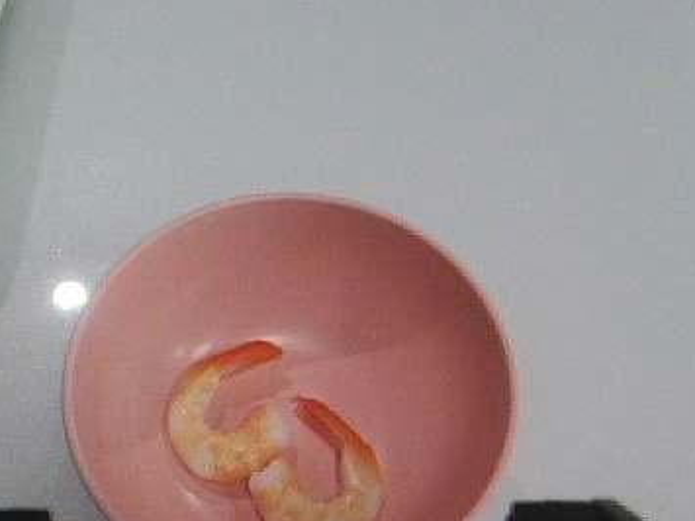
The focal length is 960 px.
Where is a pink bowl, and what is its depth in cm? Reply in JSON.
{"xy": [390, 333], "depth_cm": 33.4}
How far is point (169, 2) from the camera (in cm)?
45.3
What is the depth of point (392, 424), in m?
0.328
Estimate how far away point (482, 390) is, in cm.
29.8
